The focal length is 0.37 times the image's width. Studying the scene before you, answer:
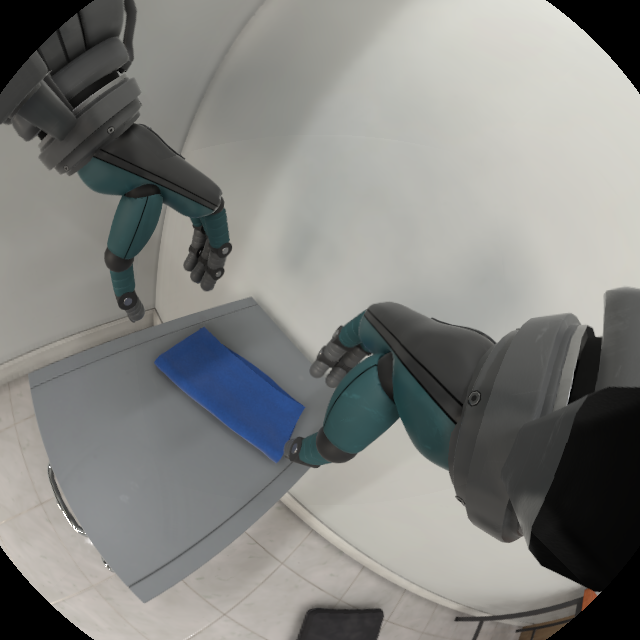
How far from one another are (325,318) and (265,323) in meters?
0.109

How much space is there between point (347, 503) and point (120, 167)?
0.709m

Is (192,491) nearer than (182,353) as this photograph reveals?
Yes

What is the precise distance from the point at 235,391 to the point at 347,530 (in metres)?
0.666

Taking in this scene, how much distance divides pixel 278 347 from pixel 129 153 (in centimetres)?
33.3

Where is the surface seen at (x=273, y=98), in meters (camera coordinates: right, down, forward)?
(-0.084, -0.399, 0.287)

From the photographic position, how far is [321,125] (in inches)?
10.44

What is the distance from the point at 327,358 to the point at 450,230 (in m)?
0.197

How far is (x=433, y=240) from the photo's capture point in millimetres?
241

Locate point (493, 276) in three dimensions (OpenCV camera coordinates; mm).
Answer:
(194, -49, 212)

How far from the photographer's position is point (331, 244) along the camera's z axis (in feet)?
1.044

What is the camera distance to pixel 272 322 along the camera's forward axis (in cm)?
40.8

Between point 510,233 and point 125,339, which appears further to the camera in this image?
point 125,339

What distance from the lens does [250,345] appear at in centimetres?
34.9

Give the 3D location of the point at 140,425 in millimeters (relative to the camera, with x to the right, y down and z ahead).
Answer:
(-195, 114, 186)

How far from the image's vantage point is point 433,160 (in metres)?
0.208

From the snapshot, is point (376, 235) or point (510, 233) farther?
point (376, 235)

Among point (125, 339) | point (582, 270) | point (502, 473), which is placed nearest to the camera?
point (502, 473)

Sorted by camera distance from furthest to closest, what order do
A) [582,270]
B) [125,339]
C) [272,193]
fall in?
[272,193]
[125,339]
[582,270]

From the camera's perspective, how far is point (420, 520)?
14.28 inches

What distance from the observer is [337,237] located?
0.310 metres

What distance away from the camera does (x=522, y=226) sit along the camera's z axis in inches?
6.89

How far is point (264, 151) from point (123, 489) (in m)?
0.512
